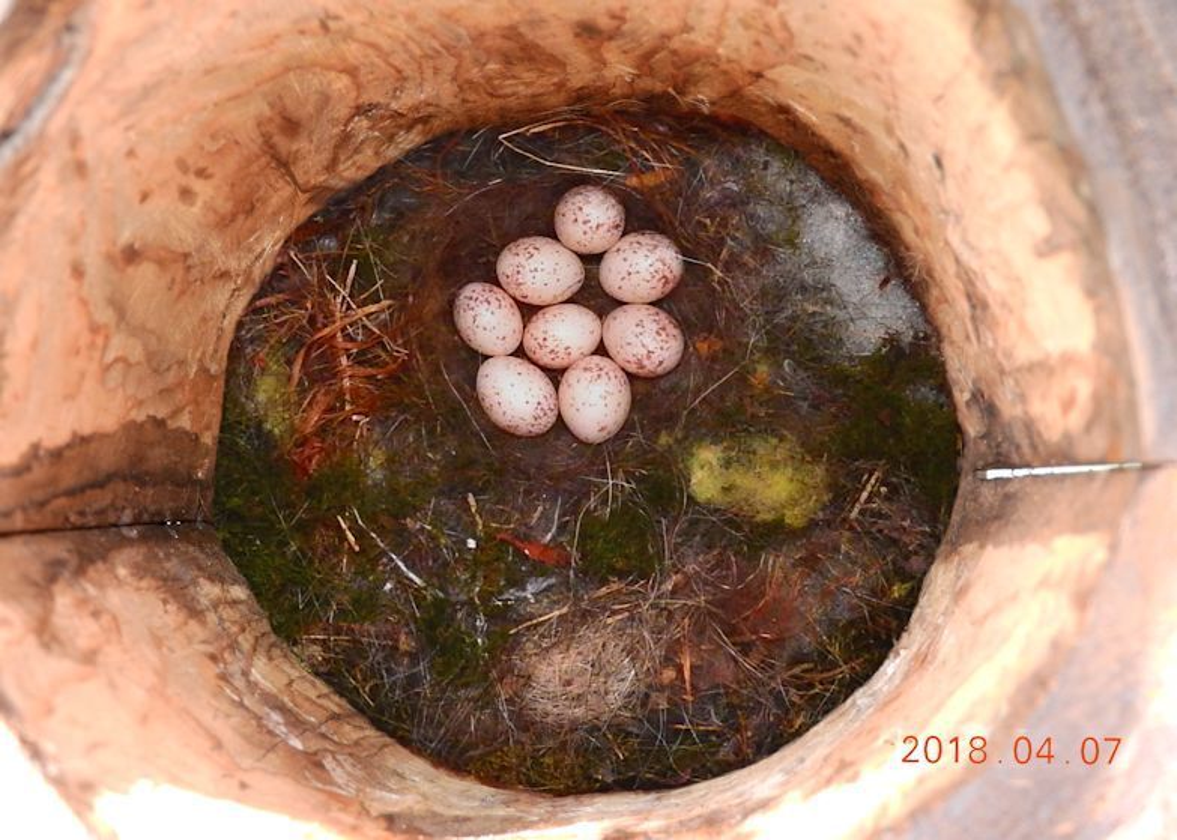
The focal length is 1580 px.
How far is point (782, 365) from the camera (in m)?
0.30
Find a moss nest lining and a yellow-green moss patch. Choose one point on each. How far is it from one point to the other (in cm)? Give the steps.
Moss nest lining: pixel (576, 534), depth ≈ 30.4 cm
Yellow-green moss patch: pixel (759, 478), depth ≈ 29.9 cm
Offset across the image ≈ 3.6 cm
Depth offset = 30.4 - 29.9 = 0.5 cm
Straight-line distance = √(offset across the image² + depth offset²) = √(3.6² + 0.5²) = 3.6 cm
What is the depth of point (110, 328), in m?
0.26
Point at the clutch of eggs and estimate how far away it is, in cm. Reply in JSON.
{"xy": [571, 322], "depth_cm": 29.9}
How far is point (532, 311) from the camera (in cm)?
30.6
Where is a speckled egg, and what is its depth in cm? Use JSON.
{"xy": [540, 271], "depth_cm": 29.7}
